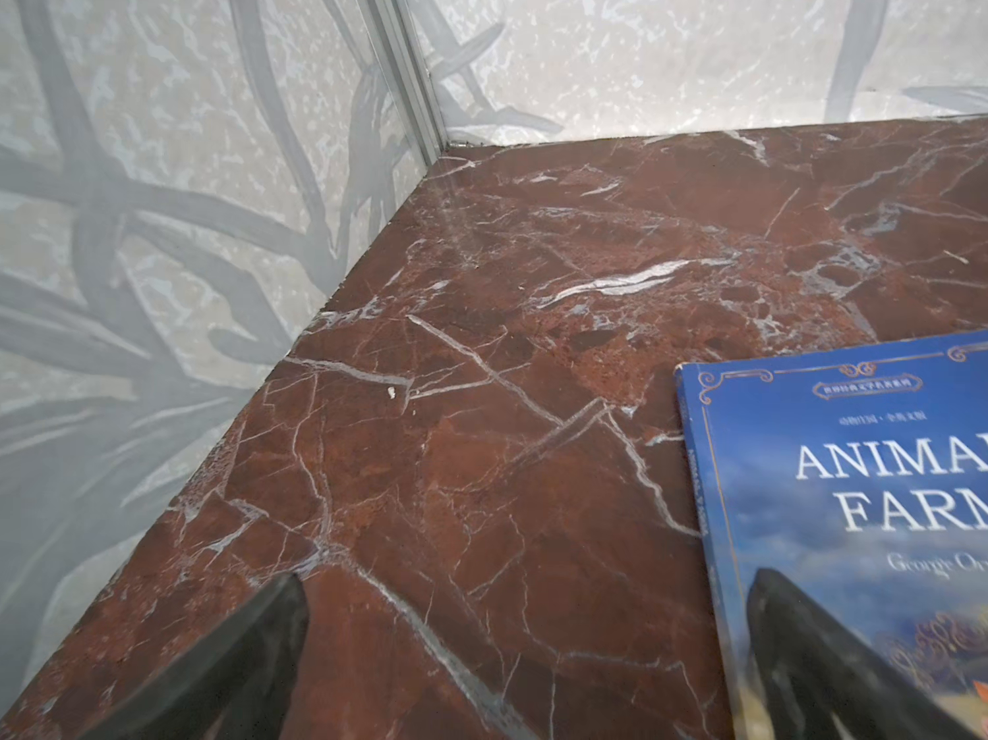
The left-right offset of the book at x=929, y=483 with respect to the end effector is 14.9 cm right.
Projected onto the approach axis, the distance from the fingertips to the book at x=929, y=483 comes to 6.0 cm.
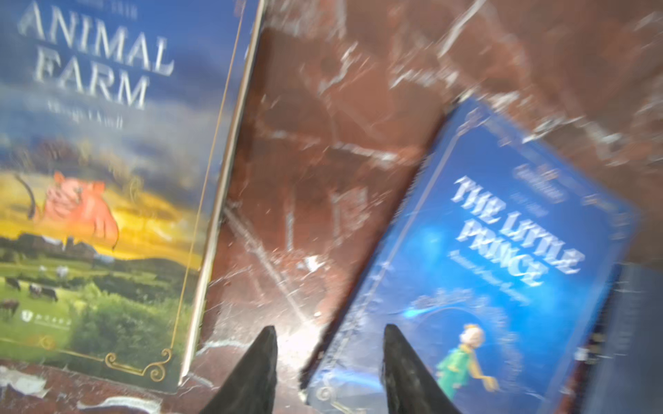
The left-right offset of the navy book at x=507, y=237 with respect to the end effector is 11.9 cm right.
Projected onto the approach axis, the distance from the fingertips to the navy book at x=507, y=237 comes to 6.7 cm.
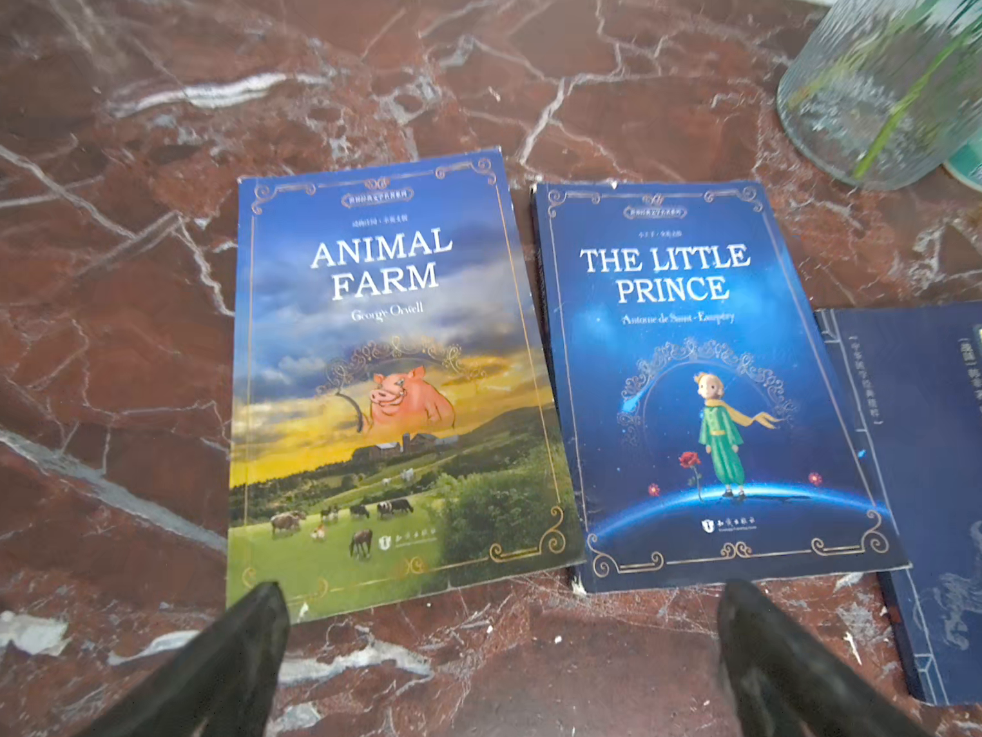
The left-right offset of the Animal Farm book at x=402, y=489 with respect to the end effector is 4.4 cm left.
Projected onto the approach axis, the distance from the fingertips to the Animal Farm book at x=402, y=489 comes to 8.4 cm.
